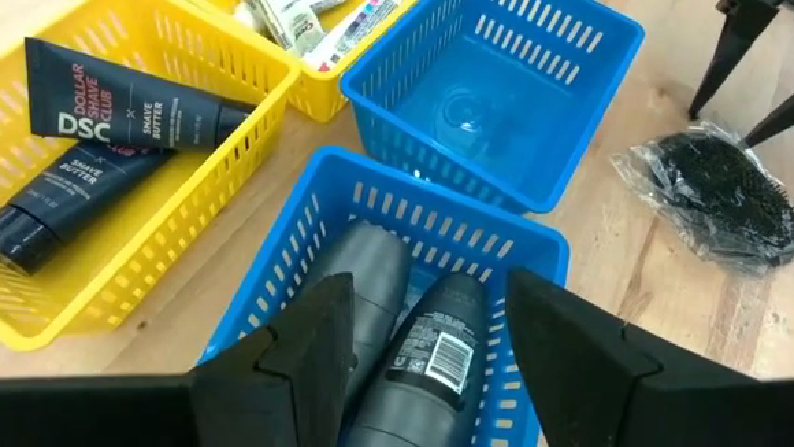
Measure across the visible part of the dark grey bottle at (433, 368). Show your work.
True size ≈ 3.9 cm
Opposite edges: (386, 355), (483, 382)
Size in the image = √((483 - 386)² + (382 - 355)²) = 101 px
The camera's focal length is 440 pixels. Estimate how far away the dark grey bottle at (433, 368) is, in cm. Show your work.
Distance = focal length × true size / size in the image = 440 × 3.9 / 101 = 17.0 cm
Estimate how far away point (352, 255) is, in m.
0.176
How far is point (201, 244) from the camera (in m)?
0.216
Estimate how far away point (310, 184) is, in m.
0.176
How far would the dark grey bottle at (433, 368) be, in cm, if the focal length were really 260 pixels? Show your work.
Distance = focal length × true size / size in the image = 260 × 3.9 / 101 = 10.0 cm
